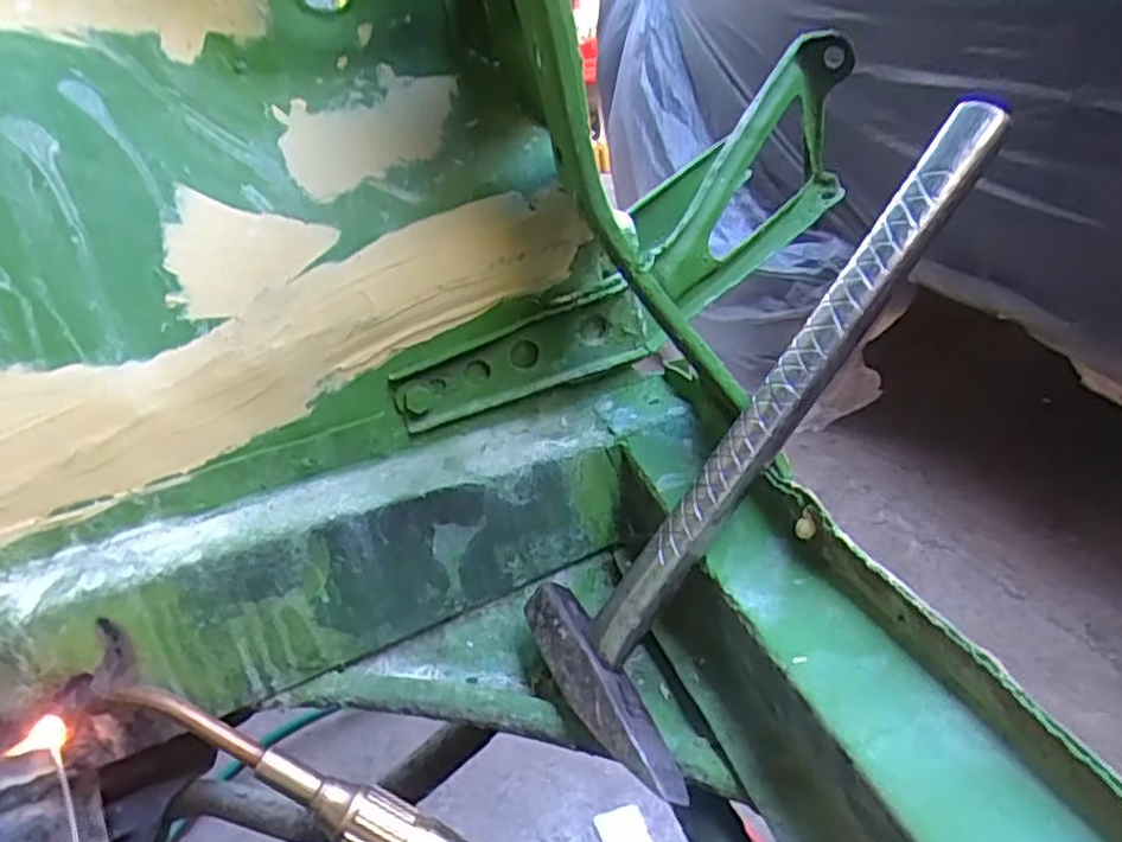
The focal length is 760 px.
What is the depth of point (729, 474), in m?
0.285
